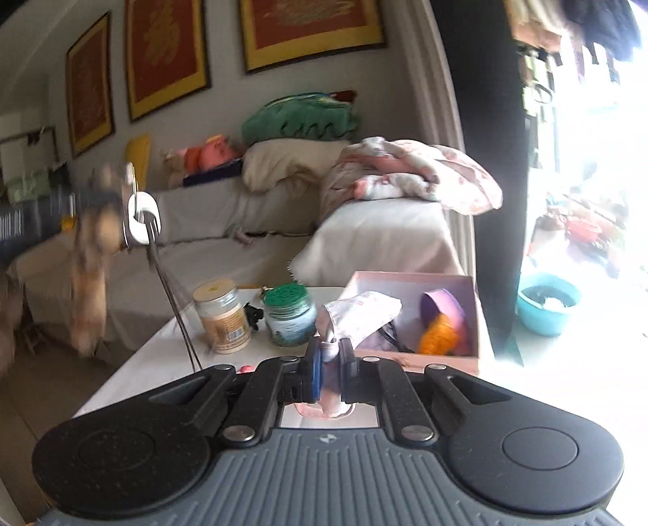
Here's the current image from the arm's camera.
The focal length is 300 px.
please estimate depth for the white table seen at (153,356)
Answer in a sentence. Write missing for anything that's not in the picture.
The white table seen at (153,356) sits about 46 cm away.

Any green-lidded jar in view?
yes

At what distance from the camera does the covered sofa seen at (242,247) appear? Answer in a sentence. Write missing for anything that's not in the picture.
It's 114 cm away.

What is the depth value of the crumpled pink blanket? Tell me briefly. Write missing for anything that's not in the picture.
Around 65 cm.

